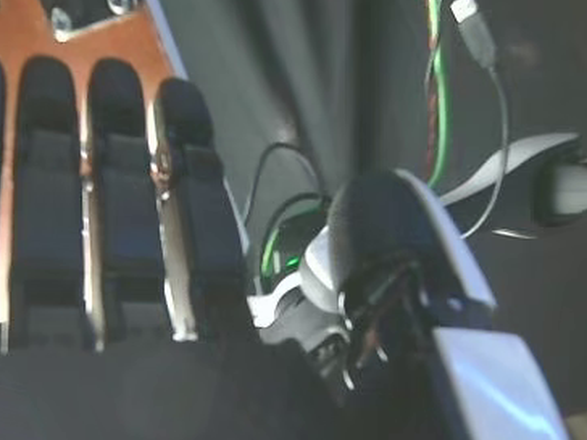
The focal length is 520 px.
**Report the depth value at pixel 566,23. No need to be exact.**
77 cm.

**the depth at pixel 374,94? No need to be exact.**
78 cm.

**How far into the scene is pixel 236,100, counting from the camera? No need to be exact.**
75 cm.

